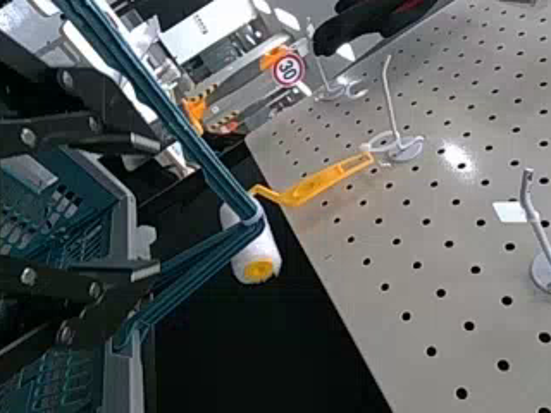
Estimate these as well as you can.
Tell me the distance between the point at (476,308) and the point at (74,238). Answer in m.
Approximately 0.351 m.
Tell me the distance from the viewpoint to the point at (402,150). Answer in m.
Approximately 0.355 m.
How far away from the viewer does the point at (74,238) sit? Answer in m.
Approximately 0.372 m.
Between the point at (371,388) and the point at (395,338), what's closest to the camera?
The point at (395,338).
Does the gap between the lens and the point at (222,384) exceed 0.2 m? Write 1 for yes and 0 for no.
1
